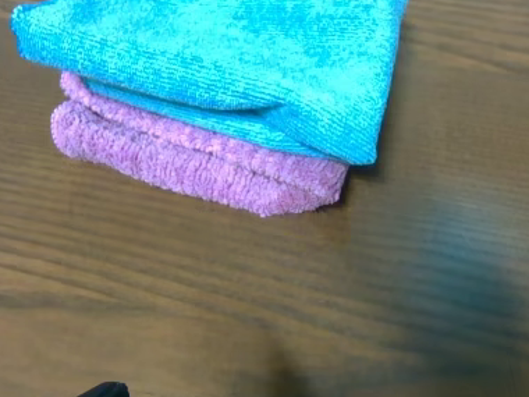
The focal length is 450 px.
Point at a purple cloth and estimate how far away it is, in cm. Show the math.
Pixel: (187, 159)
Edge pixels: (55, 110), (332, 202)
Apparent size = √((332 - 55)² + (202 - 110)²) = 292 px
Actual size ≈ 14.6 cm
Distance = focal length · actual size / apparent size = 450 · 14.6 / 292 = 22.5 cm
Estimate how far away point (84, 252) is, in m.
0.214
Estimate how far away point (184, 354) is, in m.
0.189
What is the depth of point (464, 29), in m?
0.292
